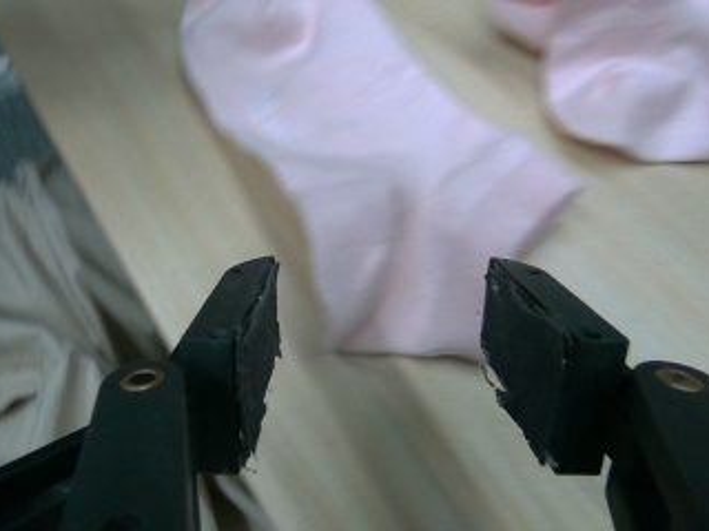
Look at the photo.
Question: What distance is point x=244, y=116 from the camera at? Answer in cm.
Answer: 17 centimeters

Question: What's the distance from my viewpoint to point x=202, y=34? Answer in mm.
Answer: 191 millimeters

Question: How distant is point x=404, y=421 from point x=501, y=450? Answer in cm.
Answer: 3 centimeters

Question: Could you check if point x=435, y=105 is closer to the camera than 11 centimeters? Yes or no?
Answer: no

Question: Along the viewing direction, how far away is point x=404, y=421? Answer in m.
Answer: 0.13 meters

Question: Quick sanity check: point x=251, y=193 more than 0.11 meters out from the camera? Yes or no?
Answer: yes

